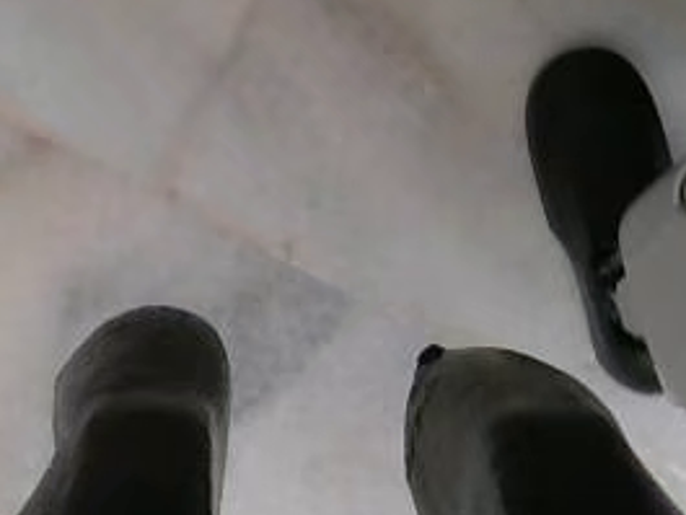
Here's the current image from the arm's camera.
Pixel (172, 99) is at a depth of 24.8 inches.
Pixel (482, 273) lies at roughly 25.0 inches from the camera.
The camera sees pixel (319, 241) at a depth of 25.1 inches.
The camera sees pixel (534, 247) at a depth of 24.8 inches.
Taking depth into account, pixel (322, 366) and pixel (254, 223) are 3.8 inches apart.
